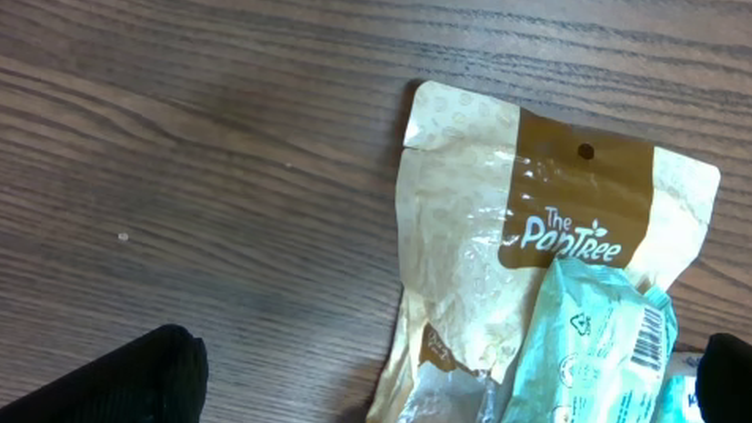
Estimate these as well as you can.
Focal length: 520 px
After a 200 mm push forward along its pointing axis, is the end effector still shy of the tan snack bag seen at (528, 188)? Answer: no
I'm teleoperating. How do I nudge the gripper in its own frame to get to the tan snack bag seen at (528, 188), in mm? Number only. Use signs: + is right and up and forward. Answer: 32, -21, 107
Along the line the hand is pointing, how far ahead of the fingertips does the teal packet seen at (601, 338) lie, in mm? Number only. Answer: 82
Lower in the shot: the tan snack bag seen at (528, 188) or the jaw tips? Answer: the jaw tips
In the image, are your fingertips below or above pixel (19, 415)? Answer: above
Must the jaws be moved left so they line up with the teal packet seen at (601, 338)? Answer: no
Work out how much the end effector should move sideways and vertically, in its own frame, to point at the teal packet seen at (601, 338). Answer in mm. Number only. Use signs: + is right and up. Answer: 61, -74
